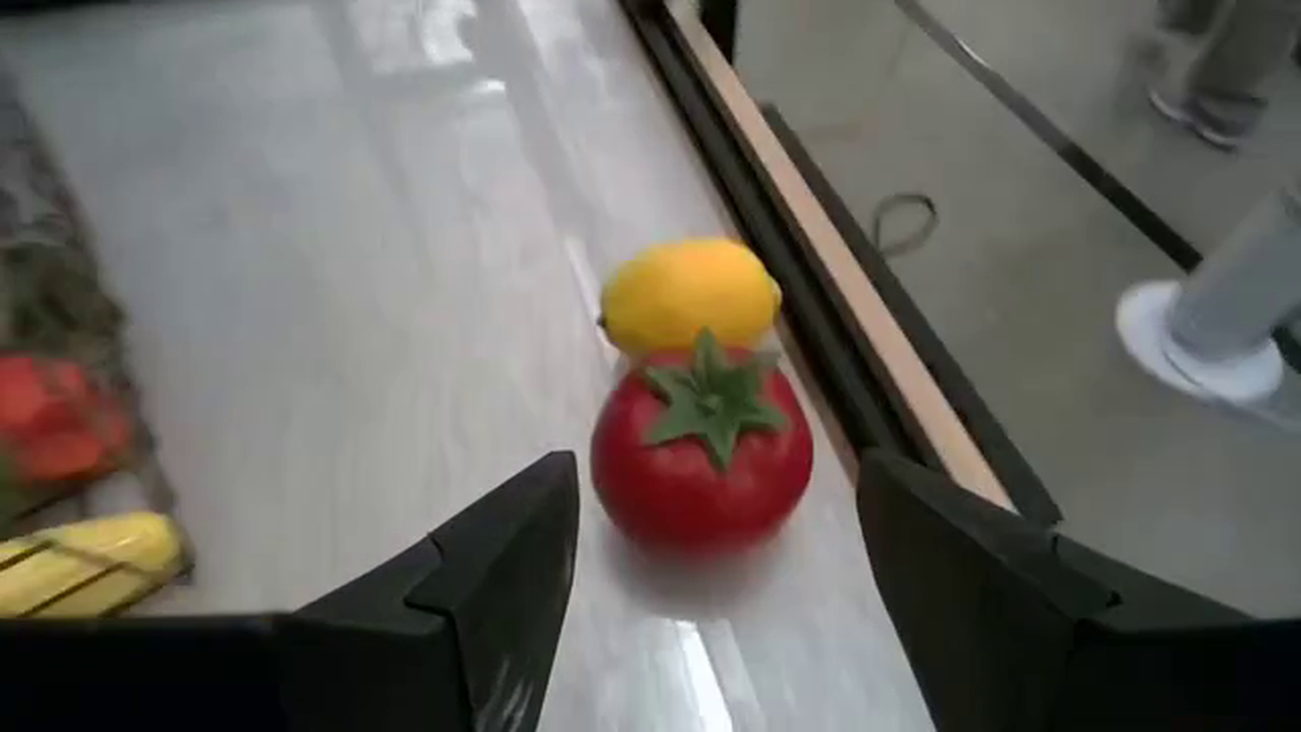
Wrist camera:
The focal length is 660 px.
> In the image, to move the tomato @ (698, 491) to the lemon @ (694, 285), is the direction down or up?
up
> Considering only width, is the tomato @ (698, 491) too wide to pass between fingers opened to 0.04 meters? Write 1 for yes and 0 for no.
1
